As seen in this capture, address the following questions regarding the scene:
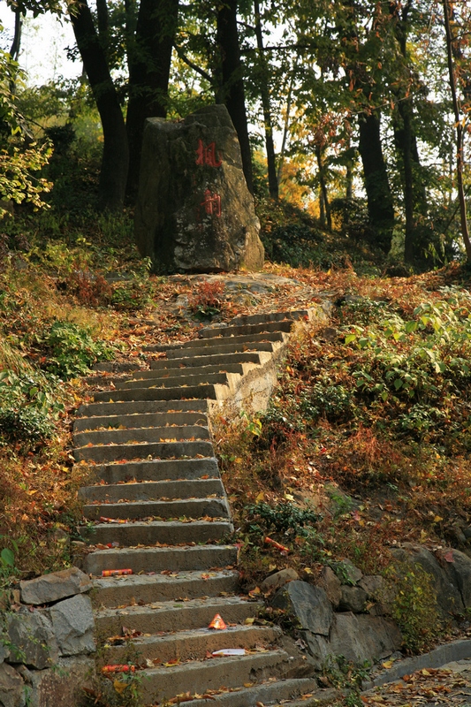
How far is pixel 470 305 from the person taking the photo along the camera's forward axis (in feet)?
38.3

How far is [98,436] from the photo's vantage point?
753 cm

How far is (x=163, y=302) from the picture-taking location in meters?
12.2

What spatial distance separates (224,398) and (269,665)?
3.59 meters

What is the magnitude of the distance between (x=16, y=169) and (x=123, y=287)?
3171 millimetres

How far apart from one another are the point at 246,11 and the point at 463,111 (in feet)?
40.2

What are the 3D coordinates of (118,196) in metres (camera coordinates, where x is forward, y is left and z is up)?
(17.94, 2.85, 3.83)

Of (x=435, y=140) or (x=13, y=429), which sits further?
(x=435, y=140)

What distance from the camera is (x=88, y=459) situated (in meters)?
7.20

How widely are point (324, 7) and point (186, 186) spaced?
6414mm

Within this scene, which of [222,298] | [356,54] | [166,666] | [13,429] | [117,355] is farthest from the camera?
[356,54]

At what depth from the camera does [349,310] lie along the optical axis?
37.6ft

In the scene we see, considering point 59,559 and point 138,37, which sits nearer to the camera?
point 59,559

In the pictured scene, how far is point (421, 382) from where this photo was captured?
9320 mm

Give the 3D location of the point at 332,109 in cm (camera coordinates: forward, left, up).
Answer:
(1769, -234, 588)

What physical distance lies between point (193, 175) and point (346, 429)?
21.9 feet

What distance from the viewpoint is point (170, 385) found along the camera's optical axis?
873 centimetres

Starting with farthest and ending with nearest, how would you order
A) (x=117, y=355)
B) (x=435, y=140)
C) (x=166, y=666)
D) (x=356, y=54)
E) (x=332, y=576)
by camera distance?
(x=435, y=140)
(x=356, y=54)
(x=117, y=355)
(x=332, y=576)
(x=166, y=666)

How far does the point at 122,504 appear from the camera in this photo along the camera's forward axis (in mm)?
6379

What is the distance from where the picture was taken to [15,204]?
56.2ft

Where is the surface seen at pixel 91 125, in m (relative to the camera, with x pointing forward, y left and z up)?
(51.41, 10.07, 15.97)

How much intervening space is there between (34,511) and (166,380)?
3.13 metres

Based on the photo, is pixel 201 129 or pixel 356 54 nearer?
pixel 201 129
